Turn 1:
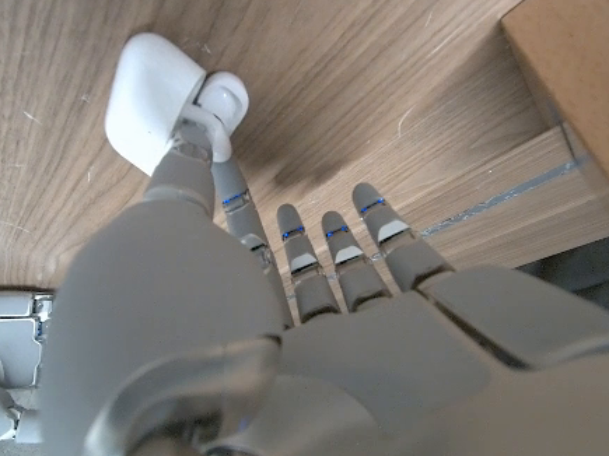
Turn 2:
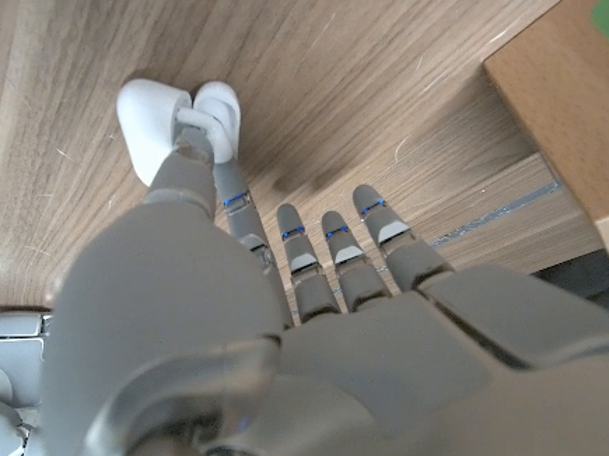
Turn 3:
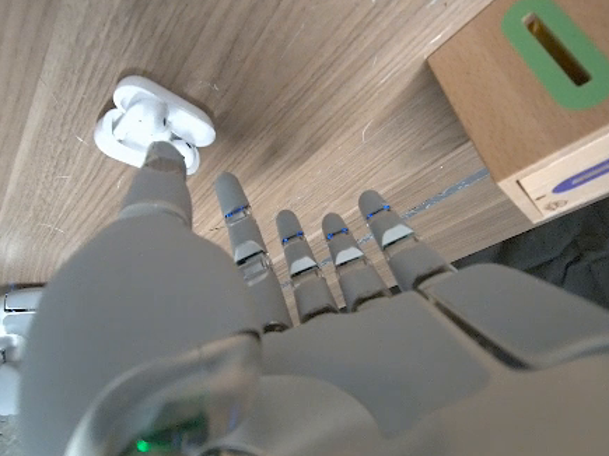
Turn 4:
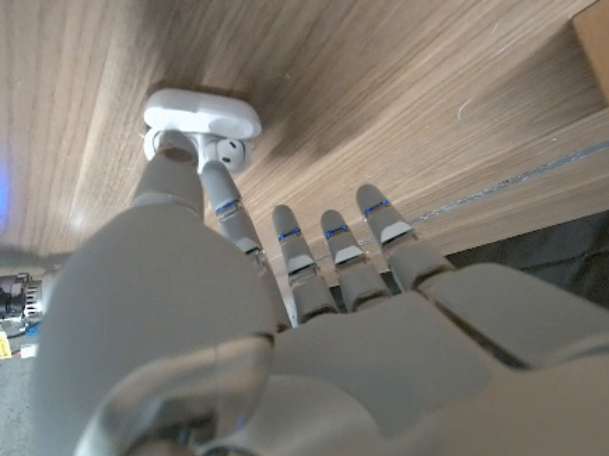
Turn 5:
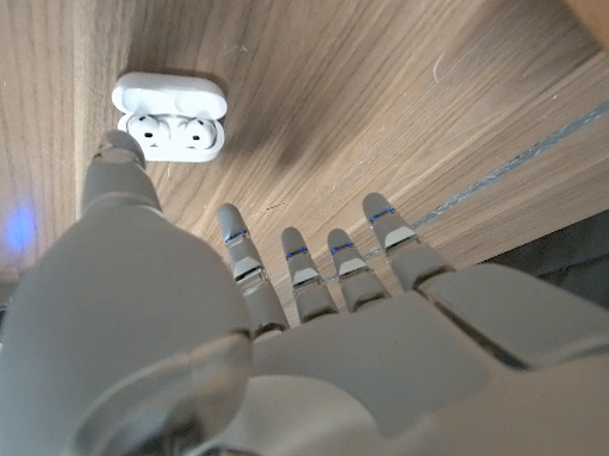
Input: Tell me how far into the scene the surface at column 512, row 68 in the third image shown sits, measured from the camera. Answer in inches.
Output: 7.0 in
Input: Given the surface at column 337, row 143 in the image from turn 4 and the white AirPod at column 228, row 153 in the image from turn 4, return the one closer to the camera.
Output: the white AirPod at column 228, row 153 in the image from turn 4
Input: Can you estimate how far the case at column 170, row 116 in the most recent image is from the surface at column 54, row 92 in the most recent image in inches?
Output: 2.5 in
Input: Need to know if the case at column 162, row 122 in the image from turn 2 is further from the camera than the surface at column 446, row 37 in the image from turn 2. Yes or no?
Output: no
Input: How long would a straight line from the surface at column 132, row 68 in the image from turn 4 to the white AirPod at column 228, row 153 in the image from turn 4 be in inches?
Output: 2.2 in
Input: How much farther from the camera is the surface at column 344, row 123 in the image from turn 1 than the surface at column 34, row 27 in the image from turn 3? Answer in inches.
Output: 2.4 in
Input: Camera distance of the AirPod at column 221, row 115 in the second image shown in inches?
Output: 5.5 in
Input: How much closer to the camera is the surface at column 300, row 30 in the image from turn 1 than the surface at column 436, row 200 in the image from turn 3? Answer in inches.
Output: 9.7 in
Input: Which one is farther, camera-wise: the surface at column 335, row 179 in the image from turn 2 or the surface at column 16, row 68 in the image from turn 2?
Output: the surface at column 335, row 179 in the image from turn 2
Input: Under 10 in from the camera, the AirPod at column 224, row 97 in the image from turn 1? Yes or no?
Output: yes
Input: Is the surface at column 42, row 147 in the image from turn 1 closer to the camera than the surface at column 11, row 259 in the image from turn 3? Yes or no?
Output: yes
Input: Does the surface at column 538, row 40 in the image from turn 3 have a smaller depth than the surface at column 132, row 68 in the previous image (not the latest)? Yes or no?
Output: no
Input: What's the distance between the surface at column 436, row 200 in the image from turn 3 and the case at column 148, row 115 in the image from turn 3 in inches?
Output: 12.7 in
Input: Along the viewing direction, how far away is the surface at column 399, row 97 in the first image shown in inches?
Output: 7.2 in
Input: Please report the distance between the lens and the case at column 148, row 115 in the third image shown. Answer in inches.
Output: 6.5 in
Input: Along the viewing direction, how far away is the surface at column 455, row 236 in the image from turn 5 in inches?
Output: 18.6 in
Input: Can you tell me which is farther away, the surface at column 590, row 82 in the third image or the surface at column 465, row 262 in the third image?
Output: the surface at column 465, row 262 in the third image
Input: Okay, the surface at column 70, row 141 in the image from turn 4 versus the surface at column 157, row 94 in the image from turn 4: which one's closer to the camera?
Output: the surface at column 157, row 94 in the image from turn 4
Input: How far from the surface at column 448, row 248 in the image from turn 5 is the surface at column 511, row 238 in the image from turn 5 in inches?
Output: 3.7 in
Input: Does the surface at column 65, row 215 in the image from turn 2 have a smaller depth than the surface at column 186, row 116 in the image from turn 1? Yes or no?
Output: no
